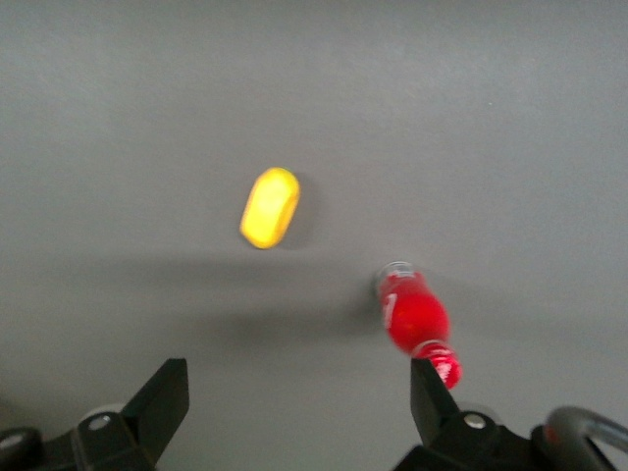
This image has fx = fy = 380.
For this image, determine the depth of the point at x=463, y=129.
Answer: 38.1 cm
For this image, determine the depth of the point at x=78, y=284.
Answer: 42.3 cm
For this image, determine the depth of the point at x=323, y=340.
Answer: 42.7 cm
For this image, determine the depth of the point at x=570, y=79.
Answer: 37.0 cm
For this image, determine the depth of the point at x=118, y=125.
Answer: 39.0 cm
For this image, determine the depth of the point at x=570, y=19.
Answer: 36.0 cm
